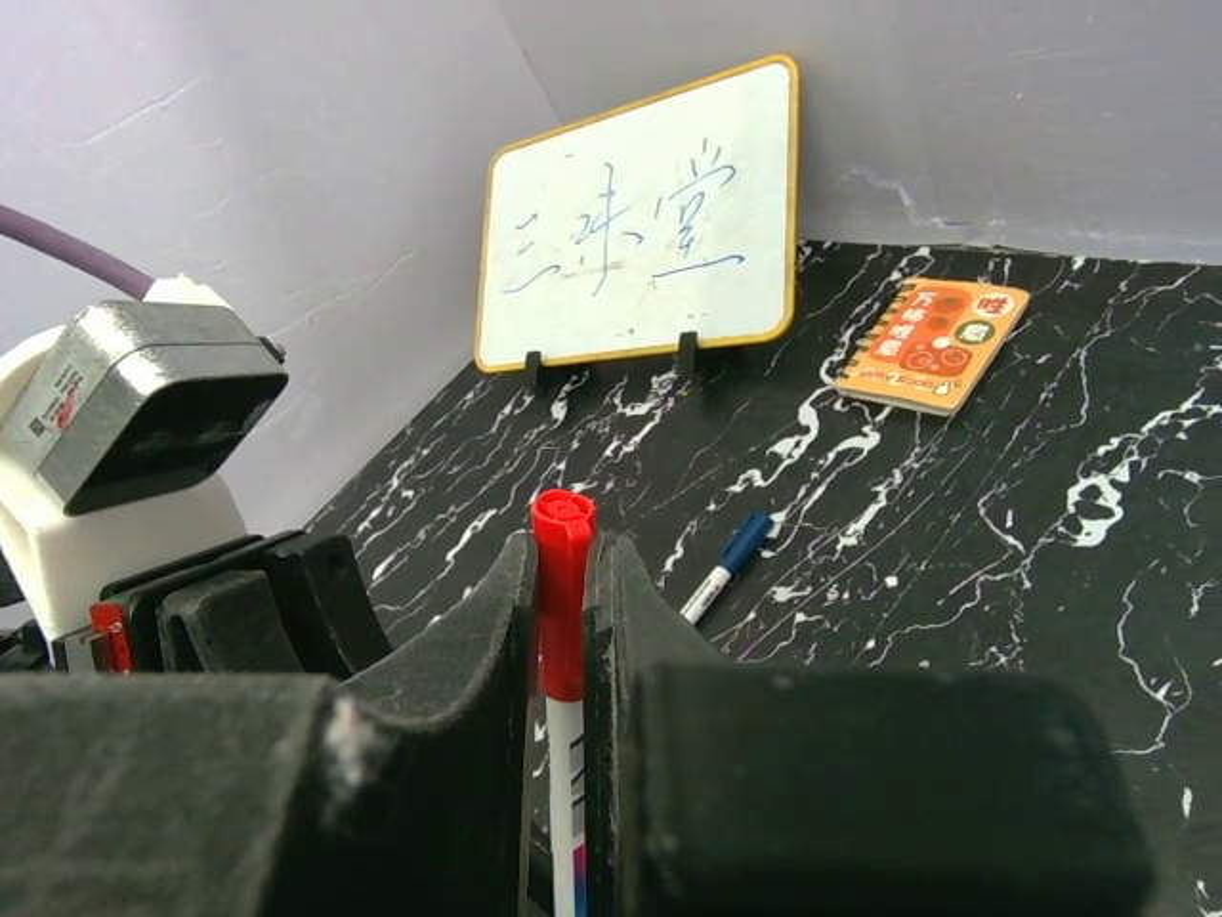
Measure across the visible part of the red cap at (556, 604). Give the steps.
Actual size ≈ 4.1 cm
Edges: (551, 697), (564, 491)
Apparent size = √((564 - 551)² + (697 - 491)²) = 206 px
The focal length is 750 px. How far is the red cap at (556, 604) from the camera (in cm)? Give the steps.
Distance = focal length · actual size / apparent size = 750 · 4.1 / 206 = 14.9 cm
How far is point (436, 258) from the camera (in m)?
0.736
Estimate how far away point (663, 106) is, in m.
0.588
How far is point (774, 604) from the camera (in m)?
0.399
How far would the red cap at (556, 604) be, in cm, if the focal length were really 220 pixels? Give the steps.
Distance = focal length · actual size / apparent size = 220 · 4.1 / 206 = 4.4 cm
